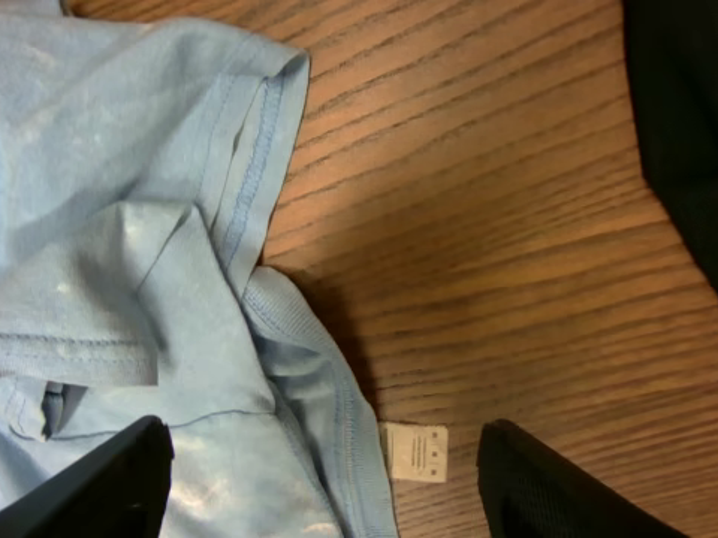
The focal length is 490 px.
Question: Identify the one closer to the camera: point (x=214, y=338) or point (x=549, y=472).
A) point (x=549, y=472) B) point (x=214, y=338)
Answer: A)

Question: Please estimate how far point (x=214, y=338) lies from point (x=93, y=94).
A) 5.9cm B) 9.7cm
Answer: B)

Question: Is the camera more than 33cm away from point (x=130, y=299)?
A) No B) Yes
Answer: A)

